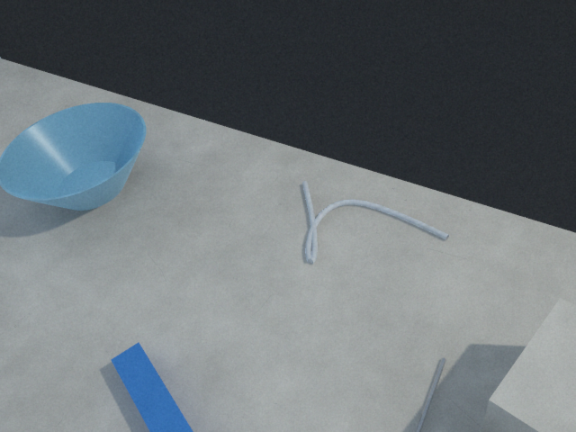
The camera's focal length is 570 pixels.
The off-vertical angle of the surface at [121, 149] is 37 degrees.
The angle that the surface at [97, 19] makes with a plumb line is 0 degrees.
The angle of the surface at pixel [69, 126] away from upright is 36 degrees.
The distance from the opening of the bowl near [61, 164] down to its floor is 52 millimetres.
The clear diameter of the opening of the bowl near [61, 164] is 152 millimetres.
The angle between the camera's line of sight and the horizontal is 45 degrees.
